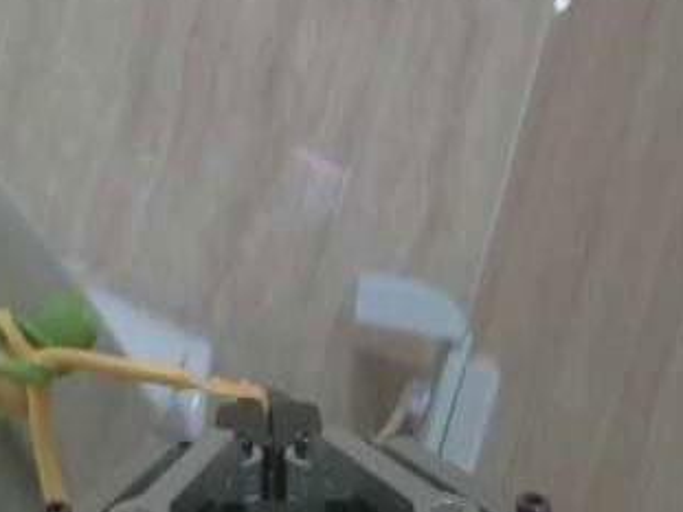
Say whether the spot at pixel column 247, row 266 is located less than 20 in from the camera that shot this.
No
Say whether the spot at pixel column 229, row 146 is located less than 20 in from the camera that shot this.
No
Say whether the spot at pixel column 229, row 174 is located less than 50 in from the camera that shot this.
Yes
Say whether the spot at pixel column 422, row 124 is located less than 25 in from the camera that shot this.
No
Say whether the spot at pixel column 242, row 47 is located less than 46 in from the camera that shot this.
Yes
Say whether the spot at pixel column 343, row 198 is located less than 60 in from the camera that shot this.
Yes
